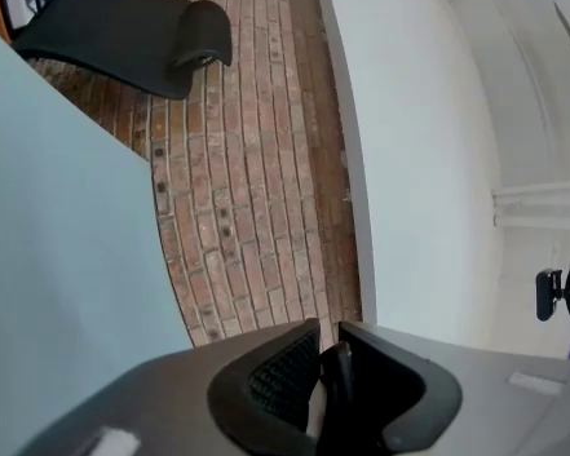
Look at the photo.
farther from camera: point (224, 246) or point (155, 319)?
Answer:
Point (224, 246)
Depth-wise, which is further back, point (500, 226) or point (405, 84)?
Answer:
Point (500, 226)
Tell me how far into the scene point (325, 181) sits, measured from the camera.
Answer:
28.7 inches
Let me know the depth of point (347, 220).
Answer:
30.2 inches
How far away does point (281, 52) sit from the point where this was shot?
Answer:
25.5 inches
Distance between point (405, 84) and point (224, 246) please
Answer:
39.5 inches
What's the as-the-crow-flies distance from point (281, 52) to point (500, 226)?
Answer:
76.2 inches
